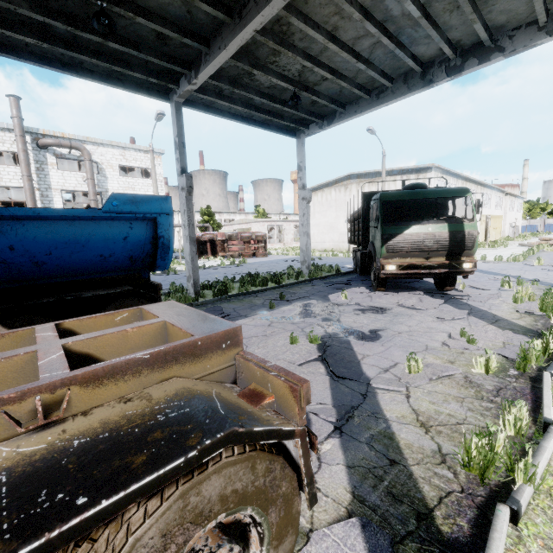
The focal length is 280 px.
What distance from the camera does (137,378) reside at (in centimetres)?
167

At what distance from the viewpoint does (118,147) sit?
25.1 metres

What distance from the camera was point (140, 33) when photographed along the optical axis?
7.84 m

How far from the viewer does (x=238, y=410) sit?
1583 mm

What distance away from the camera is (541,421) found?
10.9ft

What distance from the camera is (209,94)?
35.3 feet

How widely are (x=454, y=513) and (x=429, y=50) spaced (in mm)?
12817

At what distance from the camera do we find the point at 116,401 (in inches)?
62.3

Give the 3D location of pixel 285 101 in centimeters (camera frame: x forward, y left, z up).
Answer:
(1205, -40, 763)

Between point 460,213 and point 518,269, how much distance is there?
19.5 metres

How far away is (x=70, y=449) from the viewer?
4.02ft

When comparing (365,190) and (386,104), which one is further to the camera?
(365,190)

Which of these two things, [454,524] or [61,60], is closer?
[454,524]

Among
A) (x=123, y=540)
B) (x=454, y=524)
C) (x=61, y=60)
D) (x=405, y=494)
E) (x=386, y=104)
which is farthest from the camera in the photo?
(x=386, y=104)

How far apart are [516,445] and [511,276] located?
43.7 ft

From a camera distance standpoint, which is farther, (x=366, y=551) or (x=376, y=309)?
(x=376, y=309)

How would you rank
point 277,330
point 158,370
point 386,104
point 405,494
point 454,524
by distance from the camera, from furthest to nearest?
point 386,104
point 277,330
point 405,494
point 454,524
point 158,370

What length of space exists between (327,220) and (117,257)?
31.4 metres

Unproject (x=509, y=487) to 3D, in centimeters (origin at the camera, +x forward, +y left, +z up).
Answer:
(250, -210, -191)

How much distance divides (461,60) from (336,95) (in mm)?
4562

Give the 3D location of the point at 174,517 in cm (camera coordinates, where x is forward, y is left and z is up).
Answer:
(119, 44, -104)

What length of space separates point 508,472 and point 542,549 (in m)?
0.72

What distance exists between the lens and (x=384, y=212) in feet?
38.0
